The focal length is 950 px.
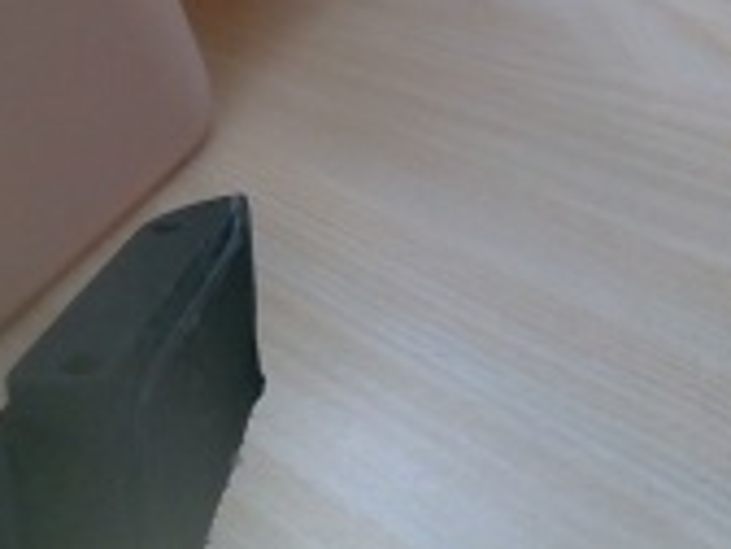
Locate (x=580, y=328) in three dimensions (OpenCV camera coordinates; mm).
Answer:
(44, 11, 192)

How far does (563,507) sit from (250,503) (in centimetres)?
6.0

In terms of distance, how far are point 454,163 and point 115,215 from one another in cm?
8.2

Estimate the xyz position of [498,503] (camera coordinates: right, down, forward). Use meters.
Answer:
(0.025, 0.042, 0.176)

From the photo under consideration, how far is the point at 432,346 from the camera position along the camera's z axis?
0.198 meters

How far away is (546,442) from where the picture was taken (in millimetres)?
180

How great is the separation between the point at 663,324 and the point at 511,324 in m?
0.031

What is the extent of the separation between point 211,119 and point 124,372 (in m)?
0.179

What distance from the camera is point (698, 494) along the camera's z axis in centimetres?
16.8

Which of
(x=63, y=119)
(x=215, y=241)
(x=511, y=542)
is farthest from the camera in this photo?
(x=63, y=119)

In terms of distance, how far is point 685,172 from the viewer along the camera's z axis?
0.208 metres

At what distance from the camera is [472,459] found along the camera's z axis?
182 mm

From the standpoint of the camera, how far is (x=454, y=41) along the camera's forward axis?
0.248 m

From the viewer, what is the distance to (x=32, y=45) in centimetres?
19.7

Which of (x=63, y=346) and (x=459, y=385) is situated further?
(x=459, y=385)

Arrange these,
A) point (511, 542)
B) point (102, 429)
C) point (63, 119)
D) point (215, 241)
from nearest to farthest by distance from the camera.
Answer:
point (102, 429), point (215, 241), point (511, 542), point (63, 119)

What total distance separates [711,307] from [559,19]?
0.096 metres

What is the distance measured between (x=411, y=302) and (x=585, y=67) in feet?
0.258

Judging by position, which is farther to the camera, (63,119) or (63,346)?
(63,119)

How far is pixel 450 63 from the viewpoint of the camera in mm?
244

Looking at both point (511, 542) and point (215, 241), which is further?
point (511, 542)

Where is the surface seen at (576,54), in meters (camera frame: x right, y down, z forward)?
(0.054, -0.056, 0.236)

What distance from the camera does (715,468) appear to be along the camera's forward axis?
0.557ft
